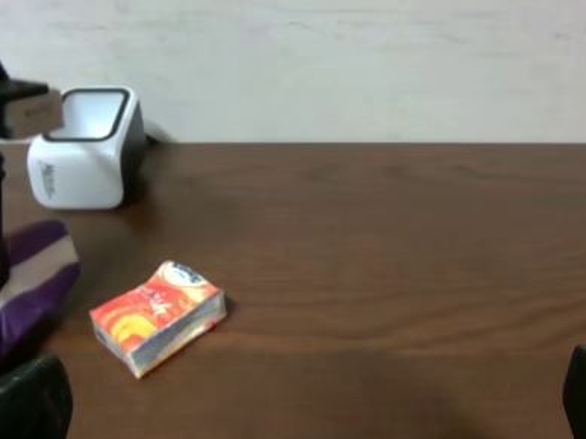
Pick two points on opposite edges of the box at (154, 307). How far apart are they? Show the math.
Physical span ~ 4.7 cm
Endpoints: (140, 286), (181, 346)
Span in the image = sqrt((181 - 140)**2 + (346 - 286)**2) = 73 px
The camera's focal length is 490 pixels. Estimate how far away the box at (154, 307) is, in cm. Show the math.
Depth = focal length * physical span / span in the image = 490 * 4.7 / 73 = 31.5 cm
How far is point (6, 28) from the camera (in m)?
0.535
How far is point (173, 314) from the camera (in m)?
0.303
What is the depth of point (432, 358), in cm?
30.9
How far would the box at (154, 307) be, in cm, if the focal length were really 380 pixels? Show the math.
Depth = focal length * physical span / span in the image = 380 * 4.7 / 73 = 24.5 cm
